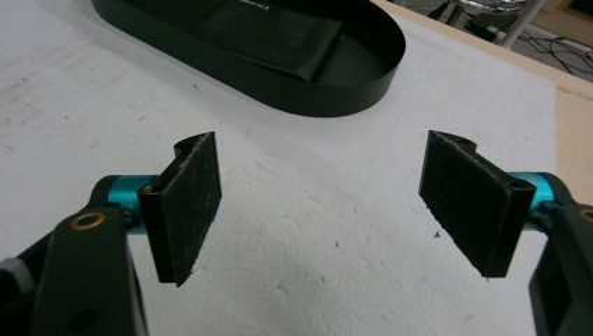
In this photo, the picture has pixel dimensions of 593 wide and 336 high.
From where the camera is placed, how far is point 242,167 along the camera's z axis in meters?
0.19

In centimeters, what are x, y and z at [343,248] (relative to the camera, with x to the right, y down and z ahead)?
(2.6, 4.3, 16.4)

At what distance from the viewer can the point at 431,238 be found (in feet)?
0.58

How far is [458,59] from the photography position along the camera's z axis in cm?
30.1

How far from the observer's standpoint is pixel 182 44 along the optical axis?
222 millimetres

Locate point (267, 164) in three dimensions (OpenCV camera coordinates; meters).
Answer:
(-0.017, -0.003, 0.191)

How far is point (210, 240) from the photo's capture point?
0.16 m

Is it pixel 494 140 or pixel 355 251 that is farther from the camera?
pixel 494 140

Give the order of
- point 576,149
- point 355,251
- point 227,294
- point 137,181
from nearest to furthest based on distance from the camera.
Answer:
point 137,181
point 227,294
point 355,251
point 576,149

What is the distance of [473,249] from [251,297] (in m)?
0.10

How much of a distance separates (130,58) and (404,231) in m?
0.23

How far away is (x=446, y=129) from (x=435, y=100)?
0.112 ft

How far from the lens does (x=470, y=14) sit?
1.72m

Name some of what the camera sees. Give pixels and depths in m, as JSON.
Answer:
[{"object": "tray", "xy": [329, 98], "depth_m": 0.207}, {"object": "pouch", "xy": [273, 35], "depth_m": 0.249}]

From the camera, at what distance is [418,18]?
36.5 centimetres

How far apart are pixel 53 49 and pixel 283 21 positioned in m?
0.18

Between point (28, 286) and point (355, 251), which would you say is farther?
point (355, 251)

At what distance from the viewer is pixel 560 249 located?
65 mm
